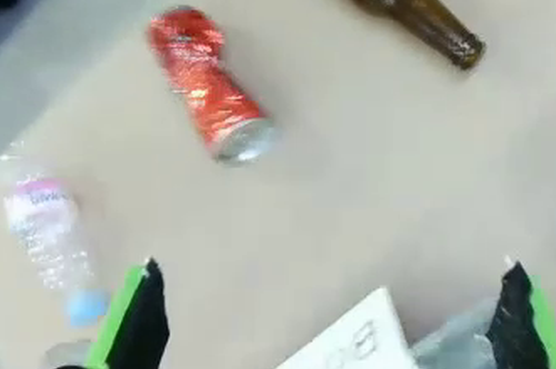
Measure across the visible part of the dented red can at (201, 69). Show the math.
Real size ≈ 13.7 cm
Endpoints: (169, 10), (250, 159)
Size in the image = sqrt((250 - 169)^2 + (159 - 10)^2) = 170 px
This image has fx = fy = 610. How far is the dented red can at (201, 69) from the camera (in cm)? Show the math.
Distance = focal length * real size / size in the image = 610 * 13.7 / 170 = 49.2 cm
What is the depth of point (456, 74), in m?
0.435
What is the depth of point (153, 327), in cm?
13.1
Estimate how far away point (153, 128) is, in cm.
51.6
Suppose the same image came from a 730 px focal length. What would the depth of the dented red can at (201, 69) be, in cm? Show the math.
Distance = focal length * real size / size in the image = 730 * 13.7 / 170 = 58.8 cm
